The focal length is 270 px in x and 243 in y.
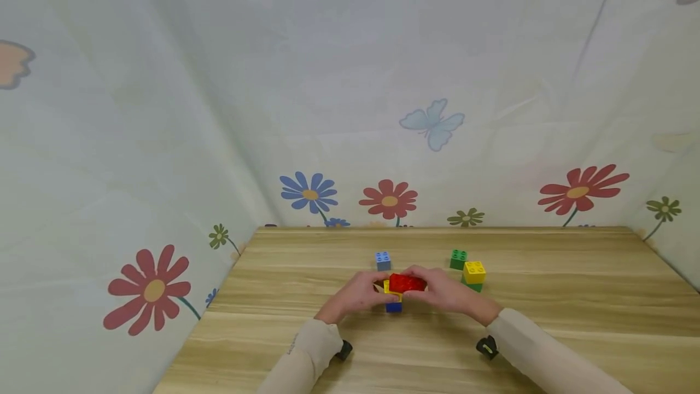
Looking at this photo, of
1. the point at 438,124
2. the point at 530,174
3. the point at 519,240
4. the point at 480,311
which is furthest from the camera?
the point at 519,240

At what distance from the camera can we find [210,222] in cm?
64.7

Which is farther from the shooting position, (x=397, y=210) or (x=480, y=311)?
(x=397, y=210)

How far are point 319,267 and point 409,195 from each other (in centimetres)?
30.2

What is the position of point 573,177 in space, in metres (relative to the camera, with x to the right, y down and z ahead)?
(0.472, -0.050, 0.583)

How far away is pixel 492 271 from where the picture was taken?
0.609 metres

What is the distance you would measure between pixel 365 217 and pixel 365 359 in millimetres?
377

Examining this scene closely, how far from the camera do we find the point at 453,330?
20.13 inches

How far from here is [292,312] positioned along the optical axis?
56.9 cm

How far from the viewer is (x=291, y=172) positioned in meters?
0.660

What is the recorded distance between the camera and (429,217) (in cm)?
72.9

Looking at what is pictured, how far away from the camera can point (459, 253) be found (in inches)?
24.04

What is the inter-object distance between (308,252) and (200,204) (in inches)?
11.35

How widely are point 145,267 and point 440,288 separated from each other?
51.6cm

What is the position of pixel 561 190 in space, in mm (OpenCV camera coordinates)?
(469, -19, 613)

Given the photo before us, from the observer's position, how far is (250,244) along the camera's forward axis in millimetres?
774

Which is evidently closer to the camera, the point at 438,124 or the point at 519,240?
the point at 438,124

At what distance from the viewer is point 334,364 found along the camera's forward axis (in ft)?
1.561

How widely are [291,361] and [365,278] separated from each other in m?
0.188

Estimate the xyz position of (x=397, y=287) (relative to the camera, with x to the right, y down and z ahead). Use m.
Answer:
(0.075, 0.182, 0.494)

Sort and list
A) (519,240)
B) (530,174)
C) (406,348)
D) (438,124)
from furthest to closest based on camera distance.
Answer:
(519,240), (530,174), (438,124), (406,348)

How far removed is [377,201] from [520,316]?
405 millimetres

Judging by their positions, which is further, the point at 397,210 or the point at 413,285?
the point at 397,210
